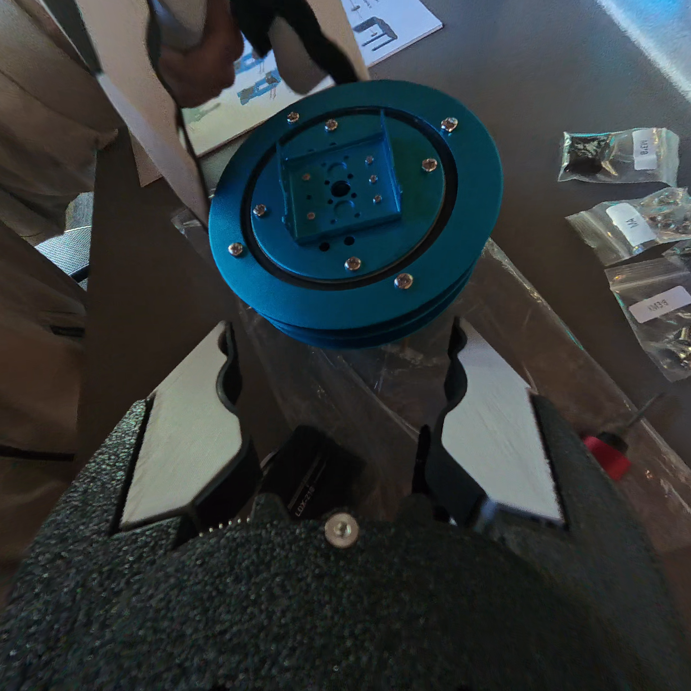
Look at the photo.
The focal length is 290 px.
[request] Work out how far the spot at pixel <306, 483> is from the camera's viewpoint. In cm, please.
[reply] 14.4 centimetres or so.
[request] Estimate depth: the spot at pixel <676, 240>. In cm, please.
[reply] I'd estimate 15.7 centimetres.
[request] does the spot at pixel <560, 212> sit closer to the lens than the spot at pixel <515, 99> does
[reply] yes
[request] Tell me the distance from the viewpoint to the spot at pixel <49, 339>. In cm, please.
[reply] Roughly 24.9 centimetres from the viewpoint.
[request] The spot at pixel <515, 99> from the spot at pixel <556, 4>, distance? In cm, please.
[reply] Close to 9.5 centimetres.
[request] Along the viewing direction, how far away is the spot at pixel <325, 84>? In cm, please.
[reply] Roughly 24.1 centimetres from the viewpoint.
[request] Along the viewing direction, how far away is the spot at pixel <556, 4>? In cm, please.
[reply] I'd say 21.9 centimetres.
